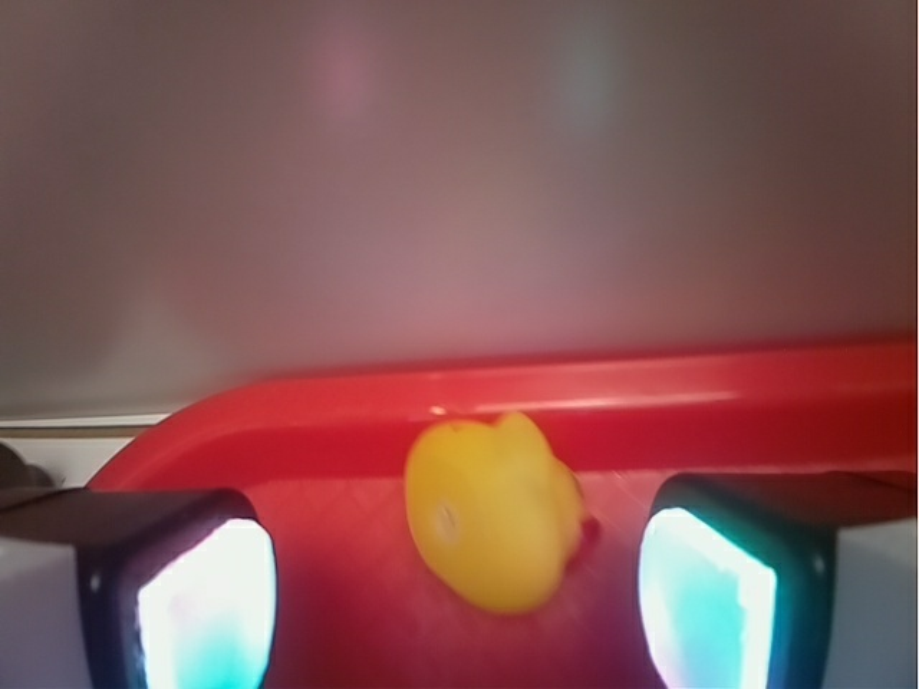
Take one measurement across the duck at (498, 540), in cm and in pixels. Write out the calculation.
Actual size ≈ 3.2 cm
Edge pixels: (484, 424), (508, 613)
Apparent size = sqrt((508 - 484)^2 + (613 - 424)^2) = 191 px
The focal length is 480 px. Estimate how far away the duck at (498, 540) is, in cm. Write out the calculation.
Distance = focal length * actual size / apparent size = 480 * 3.2 / 191 = 8.0 cm
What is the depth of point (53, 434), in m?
0.14
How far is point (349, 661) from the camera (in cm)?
8.9
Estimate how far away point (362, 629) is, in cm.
9.1
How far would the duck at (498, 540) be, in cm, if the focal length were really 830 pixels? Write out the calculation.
Distance = focal length * actual size / apparent size = 830 * 3.2 / 191 = 13.9 cm
